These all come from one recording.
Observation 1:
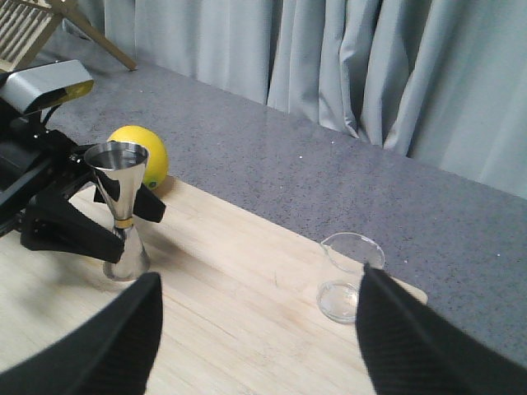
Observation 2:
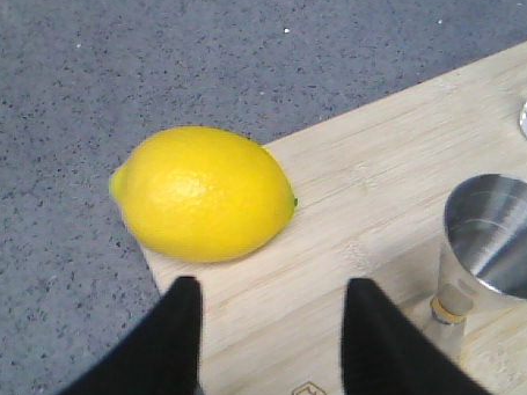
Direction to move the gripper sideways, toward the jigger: right.
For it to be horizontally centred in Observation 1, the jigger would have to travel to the right.
